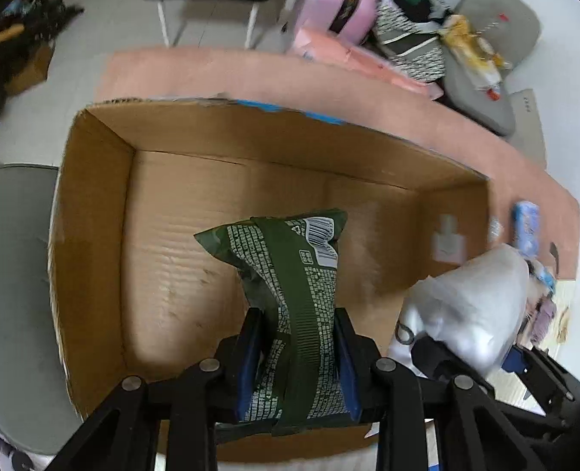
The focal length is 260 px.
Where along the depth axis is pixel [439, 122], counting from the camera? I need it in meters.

0.288 meters

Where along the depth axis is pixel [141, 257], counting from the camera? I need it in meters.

0.222 meters

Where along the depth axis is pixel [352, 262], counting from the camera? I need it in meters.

0.263 meters

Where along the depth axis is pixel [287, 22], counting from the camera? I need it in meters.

0.852 meters

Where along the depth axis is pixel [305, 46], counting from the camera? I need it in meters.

0.622 meters

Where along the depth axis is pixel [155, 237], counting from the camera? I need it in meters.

0.224 meters

